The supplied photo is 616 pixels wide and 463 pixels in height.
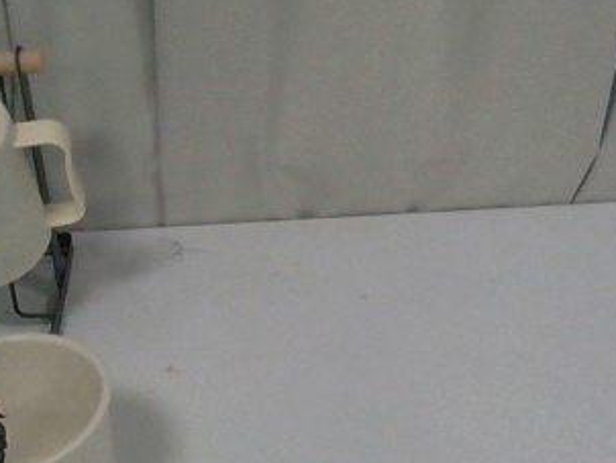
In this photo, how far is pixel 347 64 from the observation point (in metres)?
0.577

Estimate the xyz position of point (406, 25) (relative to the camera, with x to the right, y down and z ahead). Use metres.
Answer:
(0.067, -0.142, 0.565)

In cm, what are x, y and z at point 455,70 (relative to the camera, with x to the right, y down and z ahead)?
(10.5, -11.5, 59.2)

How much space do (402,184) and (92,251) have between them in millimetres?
250

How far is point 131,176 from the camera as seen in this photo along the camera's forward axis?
2.009 feet

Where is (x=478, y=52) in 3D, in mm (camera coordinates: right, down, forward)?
(119, -127, 586)

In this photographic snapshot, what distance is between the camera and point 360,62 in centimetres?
57.7

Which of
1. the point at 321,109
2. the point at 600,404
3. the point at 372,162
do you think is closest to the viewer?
the point at 600,404

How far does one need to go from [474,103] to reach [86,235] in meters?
0.316

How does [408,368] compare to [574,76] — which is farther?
[574,76]

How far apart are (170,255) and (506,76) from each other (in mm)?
281

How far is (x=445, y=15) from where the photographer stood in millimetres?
565

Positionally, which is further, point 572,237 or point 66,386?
point 572,237

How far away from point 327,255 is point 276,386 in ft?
0.506

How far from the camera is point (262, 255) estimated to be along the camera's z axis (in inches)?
24.41

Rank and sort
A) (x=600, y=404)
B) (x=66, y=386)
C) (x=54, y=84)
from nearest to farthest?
(x=66, y=386), (x=600, y=404), (x=54, y=84)

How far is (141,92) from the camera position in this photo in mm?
566

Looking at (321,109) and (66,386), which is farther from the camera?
(321,109)

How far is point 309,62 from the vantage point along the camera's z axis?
571 mm

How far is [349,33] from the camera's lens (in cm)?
56.3

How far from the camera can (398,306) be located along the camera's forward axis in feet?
1.861

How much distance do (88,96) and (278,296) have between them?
19.4 cm

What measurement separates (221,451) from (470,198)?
0.328 m
